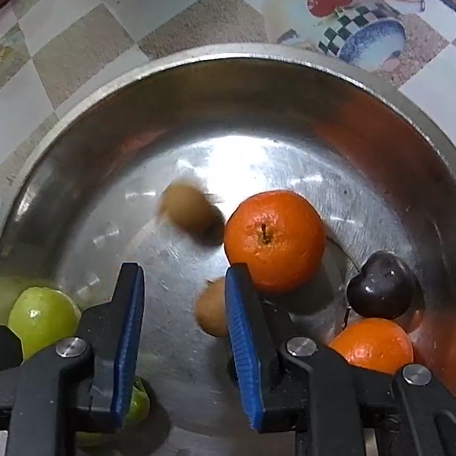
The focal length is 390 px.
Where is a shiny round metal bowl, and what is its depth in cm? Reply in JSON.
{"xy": [247, 121], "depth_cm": 17.8}
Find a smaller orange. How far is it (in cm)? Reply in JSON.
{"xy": [377, 343], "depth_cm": 10.9}
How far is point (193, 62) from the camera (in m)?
0.168
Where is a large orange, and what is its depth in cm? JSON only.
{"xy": [275, 232], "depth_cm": 13.2}
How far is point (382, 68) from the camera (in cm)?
16.6
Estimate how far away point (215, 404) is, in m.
0.151
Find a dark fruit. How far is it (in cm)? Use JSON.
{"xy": [384, 287], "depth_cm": 12.4}
